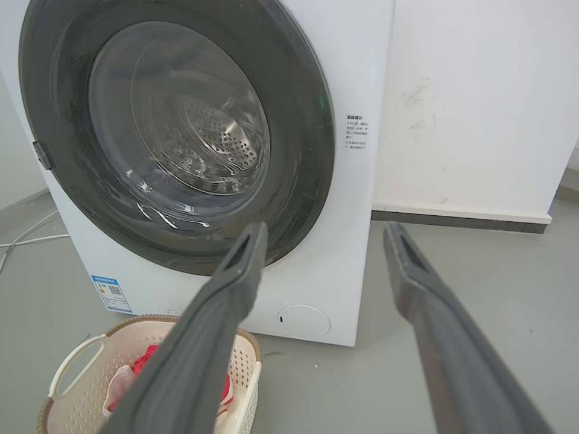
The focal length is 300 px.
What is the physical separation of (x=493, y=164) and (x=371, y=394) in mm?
827

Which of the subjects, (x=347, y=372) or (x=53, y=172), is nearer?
(x=53, y=172)

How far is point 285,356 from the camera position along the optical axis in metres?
0.681

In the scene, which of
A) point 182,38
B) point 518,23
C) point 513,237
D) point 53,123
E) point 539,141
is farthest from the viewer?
point 513,237

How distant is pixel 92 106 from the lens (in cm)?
50.6

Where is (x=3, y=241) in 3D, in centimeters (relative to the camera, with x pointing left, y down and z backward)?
(104.0, 8.9, -114.5)

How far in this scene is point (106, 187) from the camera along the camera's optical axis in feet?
1.810

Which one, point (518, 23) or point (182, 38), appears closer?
point (182, 38)

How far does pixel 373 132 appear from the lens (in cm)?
40.4

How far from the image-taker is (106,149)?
542 millimetres

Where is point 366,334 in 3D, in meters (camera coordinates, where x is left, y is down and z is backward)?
(-0.186, 0.286, -0.713)

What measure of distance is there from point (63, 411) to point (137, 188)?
37.4 centimetres

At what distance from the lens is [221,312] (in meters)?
0.080

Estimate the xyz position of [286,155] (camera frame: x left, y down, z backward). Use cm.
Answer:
(0.4, -8.7, -42.4)

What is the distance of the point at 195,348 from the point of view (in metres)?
0.070

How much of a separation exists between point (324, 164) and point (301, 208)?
0.081 metres

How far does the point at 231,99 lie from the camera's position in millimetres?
480

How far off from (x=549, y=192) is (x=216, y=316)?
125.5 centimetres

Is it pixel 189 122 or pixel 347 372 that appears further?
pixel 347 372

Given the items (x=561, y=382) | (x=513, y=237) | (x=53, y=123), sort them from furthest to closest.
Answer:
(x=513, y=237)
(x=561, y=382)
(x=53, y=123)

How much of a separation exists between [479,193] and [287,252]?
2.816ft

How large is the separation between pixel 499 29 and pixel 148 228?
1023 mm

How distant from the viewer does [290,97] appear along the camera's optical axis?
0.374m
